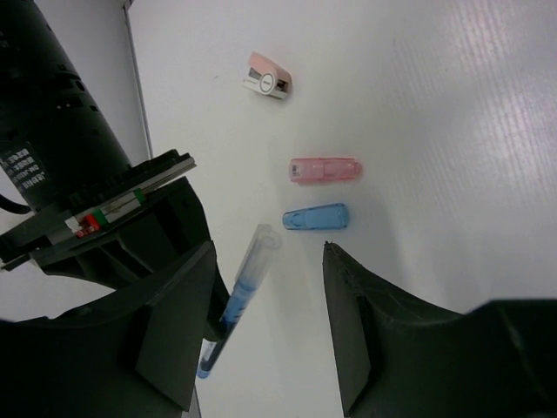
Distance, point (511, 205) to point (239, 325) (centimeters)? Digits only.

36.4

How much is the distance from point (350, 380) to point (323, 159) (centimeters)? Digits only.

28.0

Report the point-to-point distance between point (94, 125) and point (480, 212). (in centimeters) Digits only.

27.4

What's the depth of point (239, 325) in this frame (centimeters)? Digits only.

47.9

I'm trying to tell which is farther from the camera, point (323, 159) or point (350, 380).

point (323, 159)

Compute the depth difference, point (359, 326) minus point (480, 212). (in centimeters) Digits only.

-18.1

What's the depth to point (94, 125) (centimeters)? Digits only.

17.8

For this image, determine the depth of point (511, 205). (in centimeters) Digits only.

25.2

